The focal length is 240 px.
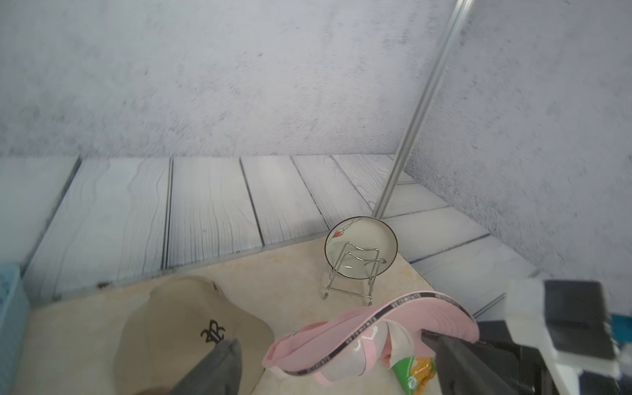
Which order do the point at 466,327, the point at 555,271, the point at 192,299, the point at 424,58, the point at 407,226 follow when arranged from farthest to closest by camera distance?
the point at 407,226
the point at 424,58
the point at 555,271
the point at 192,299
the point at 466,327

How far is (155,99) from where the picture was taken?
0.43 meters

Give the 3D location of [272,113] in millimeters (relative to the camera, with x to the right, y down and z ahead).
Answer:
(-92, -170, 542)

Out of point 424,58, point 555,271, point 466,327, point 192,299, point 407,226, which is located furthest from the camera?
point 407,226

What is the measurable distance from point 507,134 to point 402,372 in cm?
54.6

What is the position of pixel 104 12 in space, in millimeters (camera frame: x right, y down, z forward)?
(-283, -232, 359)

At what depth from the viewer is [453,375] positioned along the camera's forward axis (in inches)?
2.94

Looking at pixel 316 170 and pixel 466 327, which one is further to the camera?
pixel 316 170

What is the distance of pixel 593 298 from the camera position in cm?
11.3

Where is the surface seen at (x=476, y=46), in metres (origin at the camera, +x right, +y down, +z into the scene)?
(0.398, -0.348, 0.588)

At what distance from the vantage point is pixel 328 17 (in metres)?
0.48

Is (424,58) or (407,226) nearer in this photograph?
(424,58)

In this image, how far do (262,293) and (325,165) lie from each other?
1.198 feet

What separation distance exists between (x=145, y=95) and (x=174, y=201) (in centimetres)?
18.7

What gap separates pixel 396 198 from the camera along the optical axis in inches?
31.32

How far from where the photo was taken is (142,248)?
0.49 meters

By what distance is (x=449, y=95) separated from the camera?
655mm

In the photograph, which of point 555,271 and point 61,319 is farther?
point 555,271

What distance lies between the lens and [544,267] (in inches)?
20.04

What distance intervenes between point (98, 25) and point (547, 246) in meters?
0.88

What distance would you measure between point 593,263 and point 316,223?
61.7cm

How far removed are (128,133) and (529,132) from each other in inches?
31.45

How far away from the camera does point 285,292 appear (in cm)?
56.1
